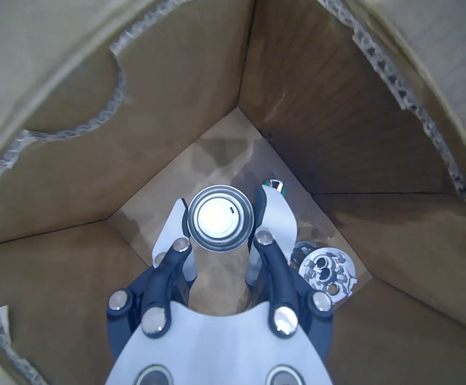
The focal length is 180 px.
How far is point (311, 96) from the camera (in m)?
0.104
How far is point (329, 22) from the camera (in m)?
0.068
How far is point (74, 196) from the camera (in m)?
0.125
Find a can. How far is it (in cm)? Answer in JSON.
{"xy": [220, 214], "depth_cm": 10.3}
